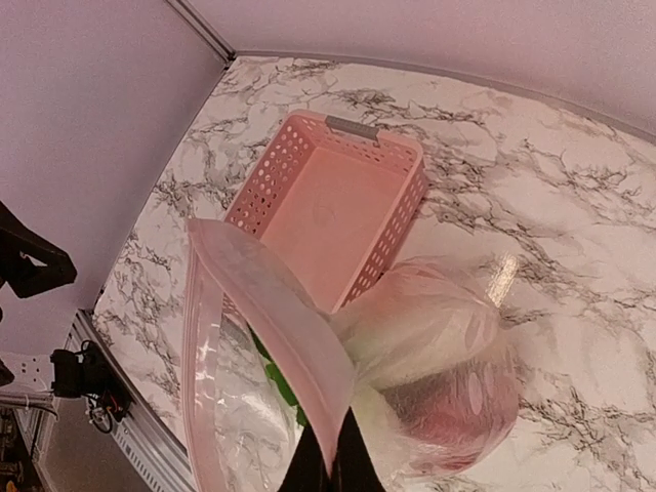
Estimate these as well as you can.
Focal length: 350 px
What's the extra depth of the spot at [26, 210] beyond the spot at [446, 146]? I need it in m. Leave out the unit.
0.100
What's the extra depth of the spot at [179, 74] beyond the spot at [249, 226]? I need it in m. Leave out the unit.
0.226
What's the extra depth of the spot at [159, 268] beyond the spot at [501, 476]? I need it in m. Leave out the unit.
0.324
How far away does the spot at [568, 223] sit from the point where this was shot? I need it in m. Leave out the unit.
0.346
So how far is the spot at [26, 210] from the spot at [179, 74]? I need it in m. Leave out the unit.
0.463
